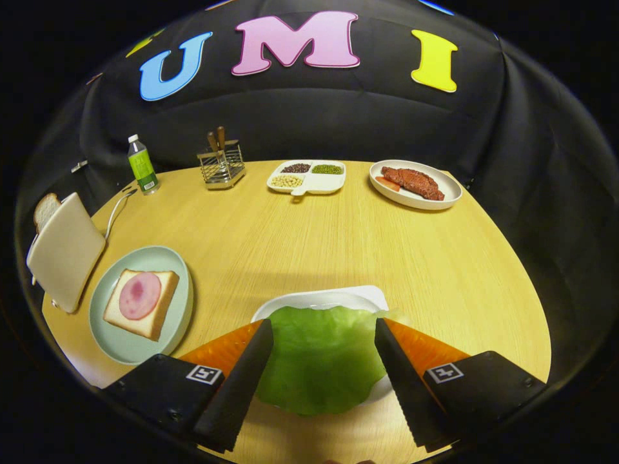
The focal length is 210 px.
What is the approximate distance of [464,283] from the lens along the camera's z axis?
0.203 m

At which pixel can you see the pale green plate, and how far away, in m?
(180, 316), 0.168 m

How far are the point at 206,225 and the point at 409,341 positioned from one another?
1.120ft

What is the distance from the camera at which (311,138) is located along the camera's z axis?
0.563 m

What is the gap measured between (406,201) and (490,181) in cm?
54.6

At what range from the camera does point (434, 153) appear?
555 millimetres

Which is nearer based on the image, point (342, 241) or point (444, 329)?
point (444, 329)

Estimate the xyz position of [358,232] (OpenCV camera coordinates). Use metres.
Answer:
(0.070, 0.000, 0.296)

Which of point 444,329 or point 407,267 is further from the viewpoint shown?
point 407,267

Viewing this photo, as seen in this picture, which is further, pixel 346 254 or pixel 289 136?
pixel 289 136

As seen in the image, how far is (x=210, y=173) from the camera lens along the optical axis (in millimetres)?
428

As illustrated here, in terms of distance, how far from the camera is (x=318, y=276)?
23.5cm

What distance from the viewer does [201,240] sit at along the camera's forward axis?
301 mm

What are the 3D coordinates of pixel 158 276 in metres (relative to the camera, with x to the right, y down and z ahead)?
(-0.195, 0.062, 0.215)

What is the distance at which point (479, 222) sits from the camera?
0.299 meters

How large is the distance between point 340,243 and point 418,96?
1.836 ft

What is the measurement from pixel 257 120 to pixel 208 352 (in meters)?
0.634

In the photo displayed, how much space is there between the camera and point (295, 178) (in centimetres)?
42.0
